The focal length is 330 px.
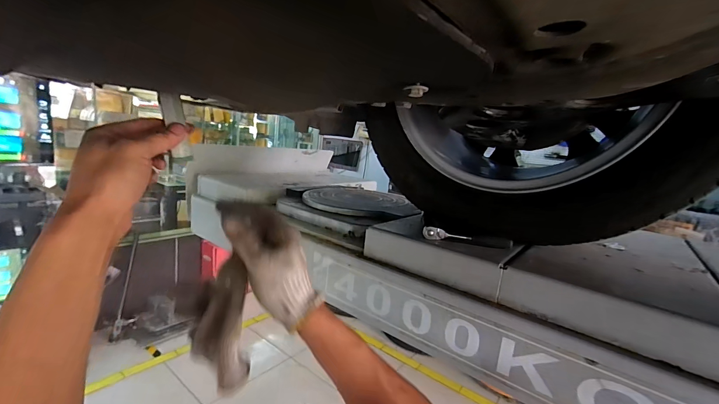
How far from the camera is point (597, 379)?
0.403 m

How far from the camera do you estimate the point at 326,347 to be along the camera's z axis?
35.4 centimetres

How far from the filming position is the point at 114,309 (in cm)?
209.3

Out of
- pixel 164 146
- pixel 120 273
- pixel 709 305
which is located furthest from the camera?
pixel 120 273

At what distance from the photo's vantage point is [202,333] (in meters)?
0.374

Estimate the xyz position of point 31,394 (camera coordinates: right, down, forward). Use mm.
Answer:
(-217, 127, 219)

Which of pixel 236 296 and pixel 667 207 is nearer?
pixel 236 296

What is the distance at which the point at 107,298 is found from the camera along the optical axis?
2068mm

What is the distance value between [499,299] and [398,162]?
1.073 feet

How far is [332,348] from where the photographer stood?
35.5 cm

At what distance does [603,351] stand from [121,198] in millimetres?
543

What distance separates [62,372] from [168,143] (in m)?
0.200

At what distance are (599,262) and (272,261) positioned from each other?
0.494 metres

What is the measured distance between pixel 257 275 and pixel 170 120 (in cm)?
18.6

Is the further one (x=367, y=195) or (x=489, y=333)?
(x=367, y=195)

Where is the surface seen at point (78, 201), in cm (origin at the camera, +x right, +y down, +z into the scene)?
(-22.4, -0.1, 26.4)

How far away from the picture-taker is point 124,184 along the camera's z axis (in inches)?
11.11

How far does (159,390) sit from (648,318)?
2079 mm

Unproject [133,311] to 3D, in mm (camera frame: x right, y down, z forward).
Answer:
(-1475, 716, 2167)

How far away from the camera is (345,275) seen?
63.3 cm

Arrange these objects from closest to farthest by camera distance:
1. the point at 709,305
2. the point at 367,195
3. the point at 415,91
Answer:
1. the point at 415,91
2. the point at 709,305
3. the point at 367,195

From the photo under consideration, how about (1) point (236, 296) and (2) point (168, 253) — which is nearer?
(1) point (236, 296)

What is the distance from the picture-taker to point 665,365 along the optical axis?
14.73 inches
